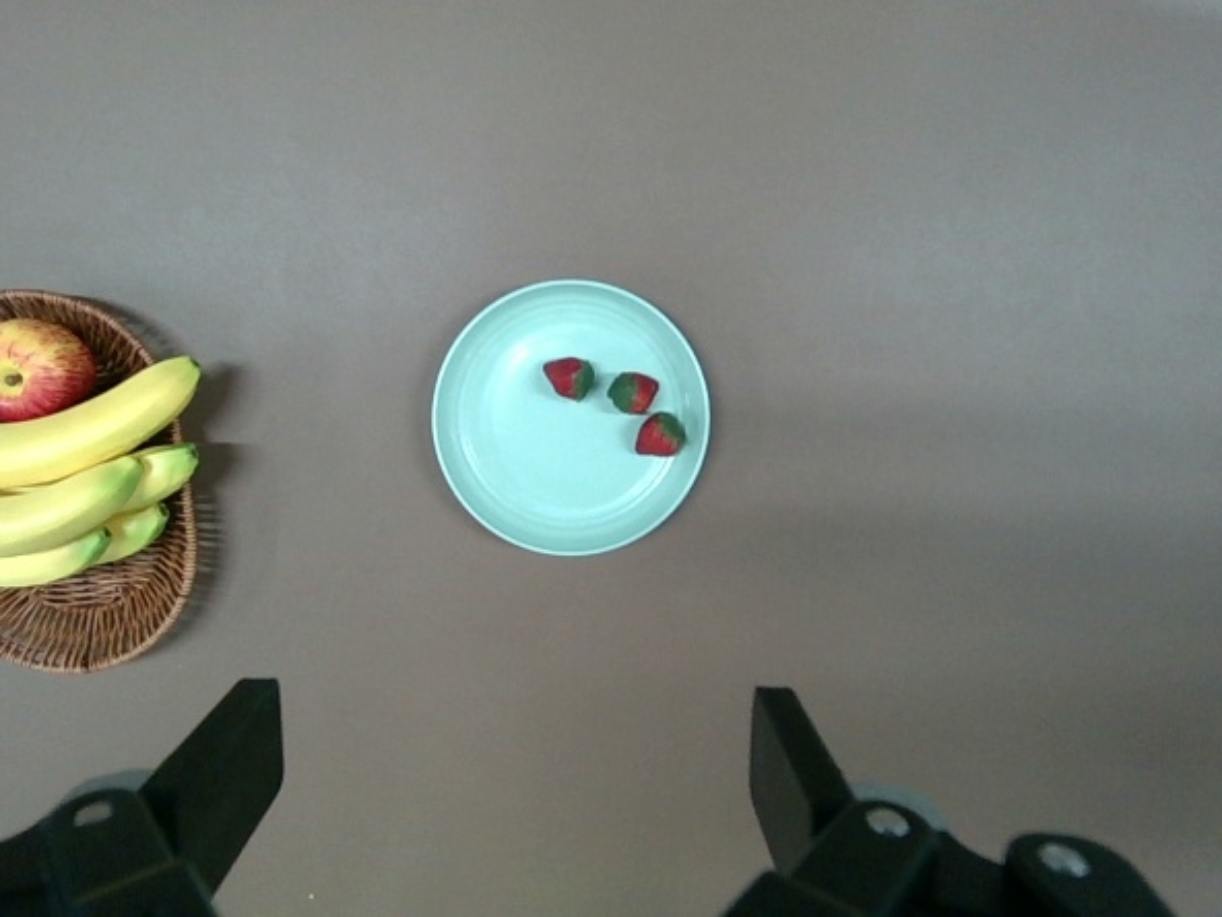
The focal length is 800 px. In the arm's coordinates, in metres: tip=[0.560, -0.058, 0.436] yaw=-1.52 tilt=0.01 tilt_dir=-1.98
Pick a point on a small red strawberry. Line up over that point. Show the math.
Small red strawberry: at (568, 374)
Spot straight below the gripper: (547, 459)
Gap right in the picture ~ 0.016 m
Gap up in the picture ~ 0.062 m
Picture right, in the arm's axes = (cos(yaw), sin(yaw)) = (cos(-1.52), sin(-1.52)) = (0.051, -0.999)
Picture up, in the arm's axes = (-sin(yaw), cos(yaw)) = (0.999, 0.051)
Move = gap right * picture right + gap up * picture up = 0.016 * (0.051, -0.999) + 0.062 * (0.999, 0.051) = (0.063, -0.013) m
Goal = tip + move = (0.560, -0.058) + (0.063, -0.013) = (0.623, -0.071) m
Length of the move = sqrt(0.063**2 + (-0.013)**2) = 0.064 m
Lined up already (within 0.02 m)? 0.064 >= 0.02, so no
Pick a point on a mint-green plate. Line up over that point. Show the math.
Mint-green plate: at (550, 471)
Spot straight below the gripper: (547, 459)
Gap right in the picture ~ 0.001 m
Gap up in the picture ~ -0.010 m
Picture right, in the arm's axes = (cos(yaw), sin(yaw)) = (cos(-1.52), sin(-1.52)) = (0.051, -0.999)
Picture up, in the arm's axes = (-sin(yaw), cos(yaw)) = (0.999, 0.051)
Move = gap right * picture right + gap up * picture up = 0.001 * (0.051, -0.999) + (-0.010) * (0.999, 0.051) = (-0.010, -0.002) m
Goal = tip + move = (0.560, -0.058) + (-0.010, -0.002) = (0.550, -0.060) m
Length of the move = sqrt((-0.010)**2 + (-0.002)**2) = 0.010 m
Lined up already (within 0.02 m)? 0.010 < 0.02, so yes
